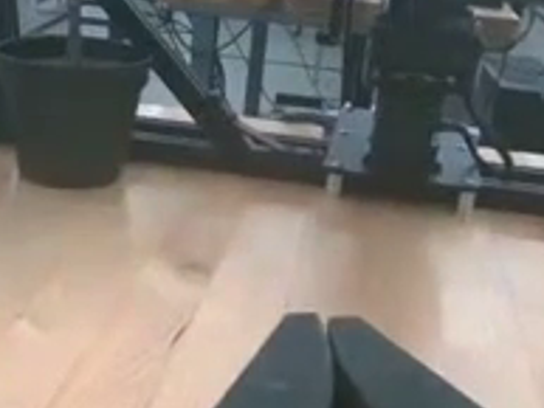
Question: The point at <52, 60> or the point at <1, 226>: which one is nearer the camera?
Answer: point at <1, 226>

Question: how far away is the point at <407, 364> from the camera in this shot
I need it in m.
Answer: 0.090

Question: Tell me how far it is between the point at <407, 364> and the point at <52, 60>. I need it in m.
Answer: 0.677

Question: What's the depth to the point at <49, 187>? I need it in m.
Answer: 0.708

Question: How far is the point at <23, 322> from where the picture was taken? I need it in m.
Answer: 0.504

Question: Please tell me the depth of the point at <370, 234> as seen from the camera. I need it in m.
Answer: 0.681

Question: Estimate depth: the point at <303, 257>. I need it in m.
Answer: 0.628

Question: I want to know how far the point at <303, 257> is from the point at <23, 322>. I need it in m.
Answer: 0.204

